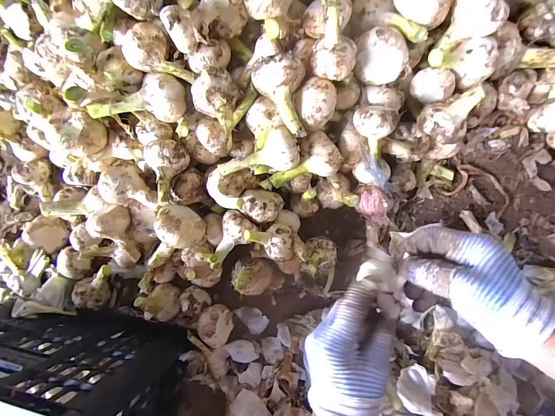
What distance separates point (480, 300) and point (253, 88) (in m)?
0.319

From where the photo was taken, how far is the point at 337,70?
32.8cm

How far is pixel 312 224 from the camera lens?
46.5 centimetres

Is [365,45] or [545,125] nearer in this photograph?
[365,45]

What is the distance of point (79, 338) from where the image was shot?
40.6cm

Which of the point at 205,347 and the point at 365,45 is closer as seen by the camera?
the point at 365,45

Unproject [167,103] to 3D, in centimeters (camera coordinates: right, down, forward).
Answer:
(-13.6, -12.9, 36.4)

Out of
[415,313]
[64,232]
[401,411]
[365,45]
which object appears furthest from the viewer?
[64,232]

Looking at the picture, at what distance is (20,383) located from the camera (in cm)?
28.5

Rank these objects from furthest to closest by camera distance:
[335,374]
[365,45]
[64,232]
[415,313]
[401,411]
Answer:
[64,232] → [415,313] → [401,411] → [365,45] → [335,374]

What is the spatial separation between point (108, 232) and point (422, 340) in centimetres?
46.8

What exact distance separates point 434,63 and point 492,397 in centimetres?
38.6

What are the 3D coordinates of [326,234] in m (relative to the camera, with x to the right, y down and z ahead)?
(0.077, 0.041, 0.463)

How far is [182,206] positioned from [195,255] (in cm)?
7.0

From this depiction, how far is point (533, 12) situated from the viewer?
36.1 centimetres

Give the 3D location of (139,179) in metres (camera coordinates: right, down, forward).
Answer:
(-0.187, -0.039, 0.400)

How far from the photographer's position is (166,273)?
0.456 m

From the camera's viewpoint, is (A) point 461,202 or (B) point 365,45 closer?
(B) point 365,45

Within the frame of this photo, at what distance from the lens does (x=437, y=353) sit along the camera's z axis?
40.7cm

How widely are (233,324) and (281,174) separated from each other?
0.785 ft

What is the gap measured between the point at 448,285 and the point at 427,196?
220 millimetres

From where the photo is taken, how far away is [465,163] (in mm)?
439

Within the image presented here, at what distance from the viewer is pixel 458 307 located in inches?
9.36
